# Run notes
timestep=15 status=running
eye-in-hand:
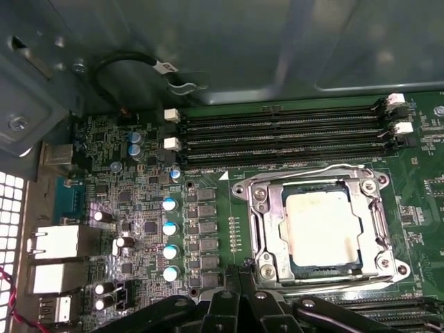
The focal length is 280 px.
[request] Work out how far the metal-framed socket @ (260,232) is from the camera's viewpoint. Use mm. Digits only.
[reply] 170
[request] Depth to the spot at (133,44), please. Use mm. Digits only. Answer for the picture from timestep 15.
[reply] 142
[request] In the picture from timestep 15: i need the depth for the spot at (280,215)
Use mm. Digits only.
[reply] 170
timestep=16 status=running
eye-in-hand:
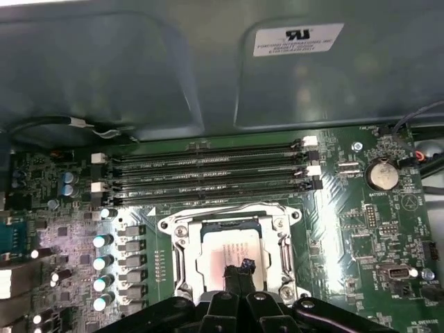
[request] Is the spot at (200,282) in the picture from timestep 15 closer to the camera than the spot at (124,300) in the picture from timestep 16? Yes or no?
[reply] yes
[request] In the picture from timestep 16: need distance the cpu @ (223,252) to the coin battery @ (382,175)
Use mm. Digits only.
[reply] 127
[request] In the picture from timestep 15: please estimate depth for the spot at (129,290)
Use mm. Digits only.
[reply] 164
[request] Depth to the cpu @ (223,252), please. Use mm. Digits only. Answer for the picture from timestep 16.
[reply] 189
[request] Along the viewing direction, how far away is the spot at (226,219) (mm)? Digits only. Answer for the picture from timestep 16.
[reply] 195
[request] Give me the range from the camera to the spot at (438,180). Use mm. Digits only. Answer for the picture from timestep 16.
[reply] 218
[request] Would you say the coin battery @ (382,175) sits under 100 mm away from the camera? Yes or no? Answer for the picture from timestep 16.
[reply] no
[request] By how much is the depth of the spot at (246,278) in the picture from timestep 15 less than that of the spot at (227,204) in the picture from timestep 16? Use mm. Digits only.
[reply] 71
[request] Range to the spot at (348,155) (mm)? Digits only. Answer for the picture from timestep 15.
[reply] 185
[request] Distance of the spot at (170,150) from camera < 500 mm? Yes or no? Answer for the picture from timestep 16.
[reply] yes
